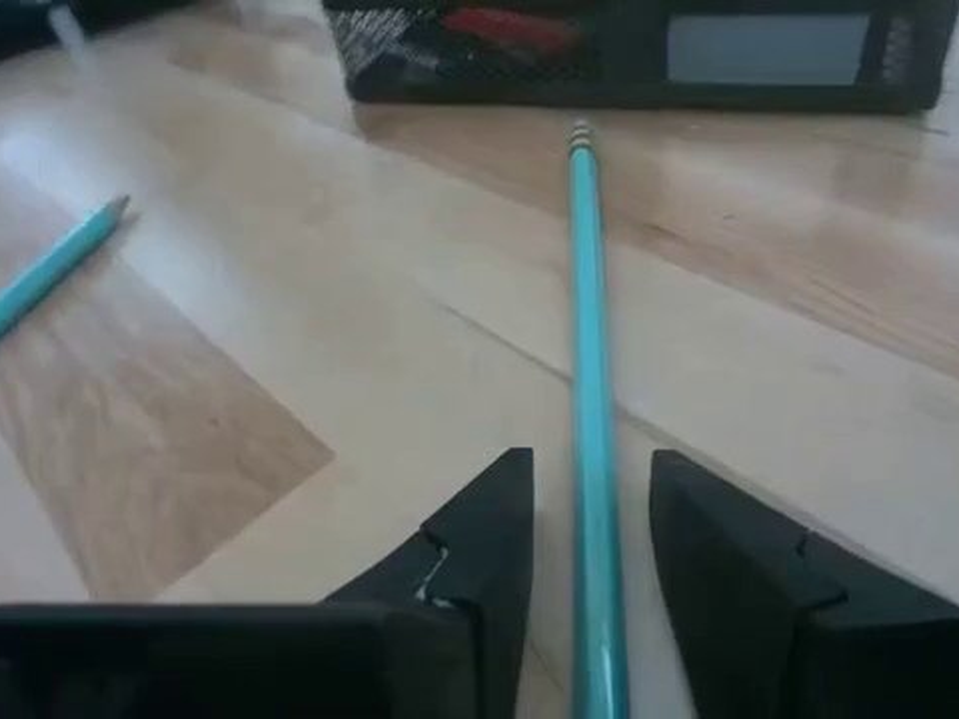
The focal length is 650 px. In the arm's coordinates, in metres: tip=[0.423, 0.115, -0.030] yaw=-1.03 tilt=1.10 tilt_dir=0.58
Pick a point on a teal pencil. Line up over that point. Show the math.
Teal pencil: at (586, 322)
Where the gripper would land: (597, 473)
Gap right in the image ~ -0.001 m
Gap up in the image ~ 0.026 m
Image right, in the arm's axes = (cos(yaw), sin(yaw)) = (cos(-1.03), sin(-1.03)) = (0.515, -0.857)
Image up, in the arm's axes = (-sin(yaw), cos(yaw)) = (0.857, 0.515)
Move = gap right * image right + gap up * image up = -0.001 * (0.515, -0.857) + 0.026 * (0.857, 0.515) = (0.022, 0.014) m
New position = tip + move = (0.423, 0.115) + (0.022, 0.014) = (0.445, 0.129) m
Length of the move = sqrt(0.022**2 + 0.014**2) = 0.026 m
Already lined up (within 0.02 m)? 0.026 >= 0.02, so no
